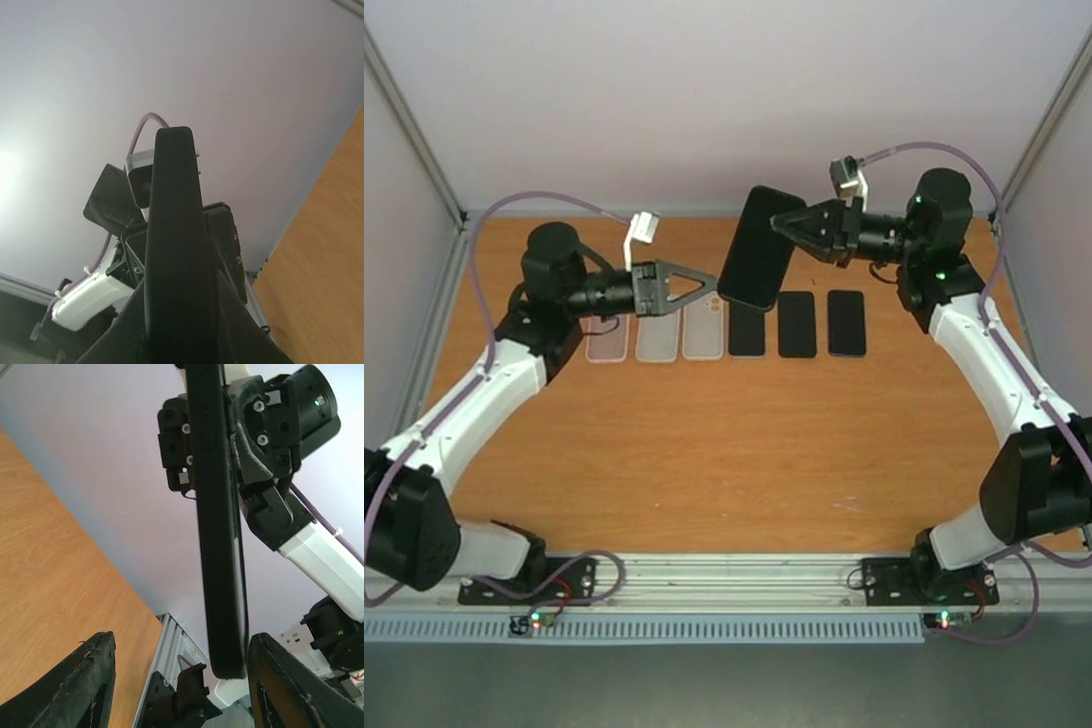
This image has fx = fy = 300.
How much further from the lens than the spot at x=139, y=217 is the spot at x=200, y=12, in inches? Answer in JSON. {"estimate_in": 13.2}
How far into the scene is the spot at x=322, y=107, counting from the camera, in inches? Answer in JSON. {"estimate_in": 29.4}
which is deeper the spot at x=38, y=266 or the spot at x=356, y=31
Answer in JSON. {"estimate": "spot at x=38, y=266"}
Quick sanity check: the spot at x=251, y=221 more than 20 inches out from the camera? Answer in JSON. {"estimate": true}
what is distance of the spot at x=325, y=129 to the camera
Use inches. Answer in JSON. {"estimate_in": 30.0}
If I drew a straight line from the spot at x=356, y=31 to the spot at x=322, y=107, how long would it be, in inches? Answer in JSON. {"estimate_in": 7.2}
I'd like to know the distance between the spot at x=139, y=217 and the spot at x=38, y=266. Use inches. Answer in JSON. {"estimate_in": 25.7}
